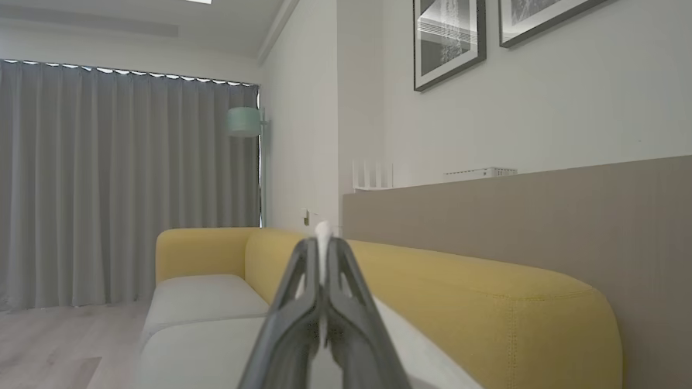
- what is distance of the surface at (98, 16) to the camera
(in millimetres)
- 3005 mm
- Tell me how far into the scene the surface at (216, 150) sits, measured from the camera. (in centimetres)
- 366.1 cm
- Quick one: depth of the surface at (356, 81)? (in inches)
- 81.5 in
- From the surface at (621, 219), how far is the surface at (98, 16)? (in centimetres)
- 373.1 cm
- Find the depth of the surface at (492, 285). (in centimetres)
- 70.6 cm
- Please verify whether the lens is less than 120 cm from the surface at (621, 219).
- Yes
